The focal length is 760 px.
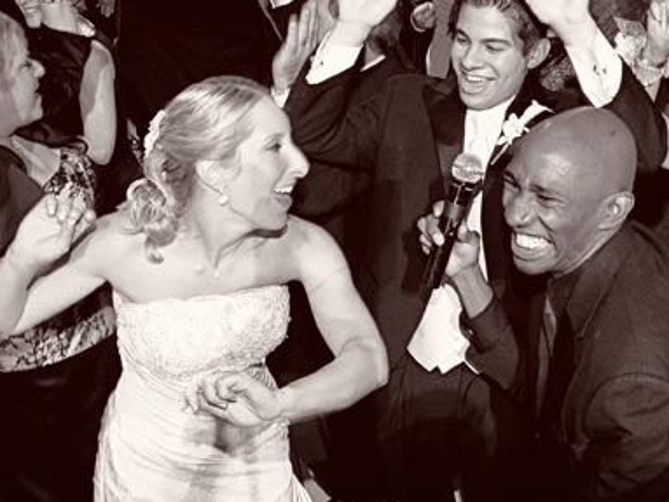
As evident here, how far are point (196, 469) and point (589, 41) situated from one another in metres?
1.42

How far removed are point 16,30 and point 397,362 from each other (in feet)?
4.35

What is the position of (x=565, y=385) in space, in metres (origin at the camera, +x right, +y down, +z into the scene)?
(0.48, 0.28, 1.59)

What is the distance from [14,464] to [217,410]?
3.07 feet

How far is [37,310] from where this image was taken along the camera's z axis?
173 centimetres

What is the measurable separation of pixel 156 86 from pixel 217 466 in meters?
1.69

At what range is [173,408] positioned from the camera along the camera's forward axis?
5.76ft

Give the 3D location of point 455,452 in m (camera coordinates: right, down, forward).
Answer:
(0.34, 0.55, 2.16)

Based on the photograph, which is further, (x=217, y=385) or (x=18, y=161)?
(x=18, y=161)

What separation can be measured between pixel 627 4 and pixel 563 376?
1470mm

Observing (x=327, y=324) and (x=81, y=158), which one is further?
(x=81, y=158)

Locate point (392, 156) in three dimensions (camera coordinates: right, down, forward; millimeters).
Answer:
(159, -260, 2068)

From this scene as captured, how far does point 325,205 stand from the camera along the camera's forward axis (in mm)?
2361

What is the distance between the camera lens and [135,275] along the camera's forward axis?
1.72m

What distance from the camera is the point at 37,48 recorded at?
2315 millimetres

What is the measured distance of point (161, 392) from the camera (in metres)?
1.75

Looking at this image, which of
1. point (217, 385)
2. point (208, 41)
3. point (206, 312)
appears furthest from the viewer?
point (208, 41)

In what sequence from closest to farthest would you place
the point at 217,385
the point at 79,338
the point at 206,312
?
the point at 217,385, the point at 206,312, the point at 79,338

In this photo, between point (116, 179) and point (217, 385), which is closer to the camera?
point (217, 385)

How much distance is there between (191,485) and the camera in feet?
5.79

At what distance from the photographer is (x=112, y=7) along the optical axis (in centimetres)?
387

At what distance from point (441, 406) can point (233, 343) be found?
68 cm

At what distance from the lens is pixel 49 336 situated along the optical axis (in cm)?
199
